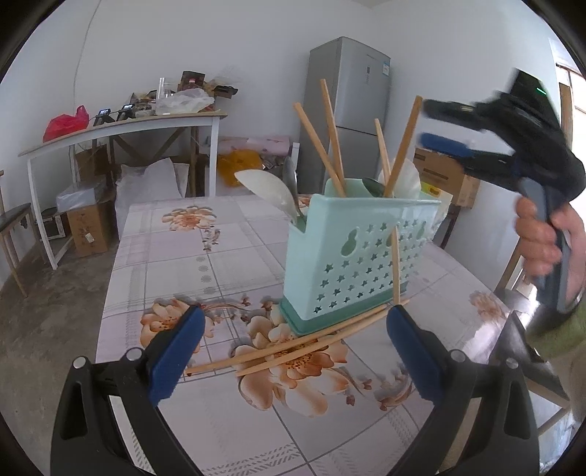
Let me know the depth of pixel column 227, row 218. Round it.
44 cm
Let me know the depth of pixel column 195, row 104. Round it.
77 cm
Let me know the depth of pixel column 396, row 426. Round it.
12 cm
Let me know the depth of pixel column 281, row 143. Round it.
192 cm
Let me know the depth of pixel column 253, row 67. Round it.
159 cm
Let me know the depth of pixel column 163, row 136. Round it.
152 cm
